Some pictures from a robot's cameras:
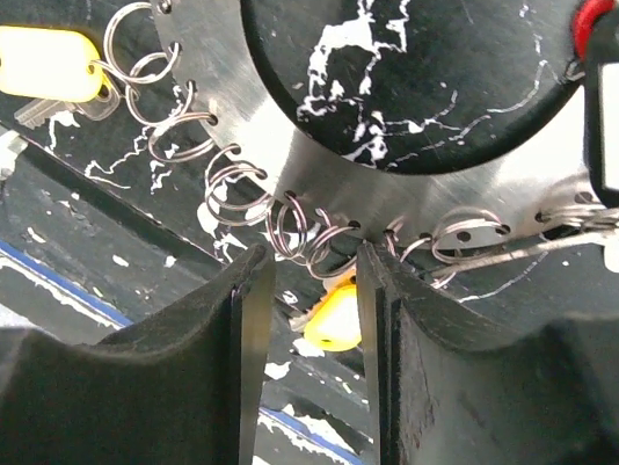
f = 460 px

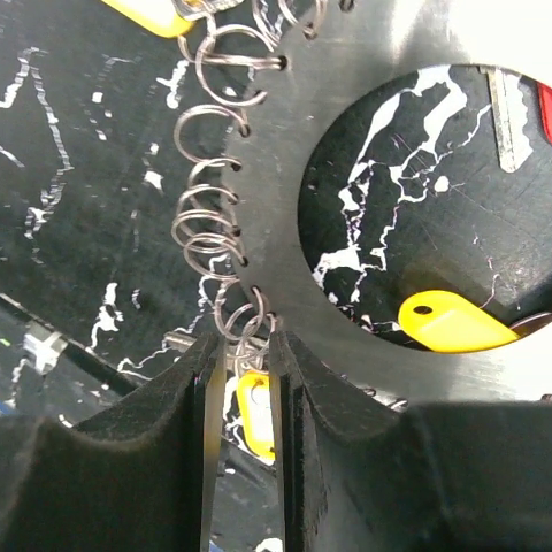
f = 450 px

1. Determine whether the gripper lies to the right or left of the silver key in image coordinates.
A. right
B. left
B.
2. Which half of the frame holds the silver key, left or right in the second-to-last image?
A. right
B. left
B.
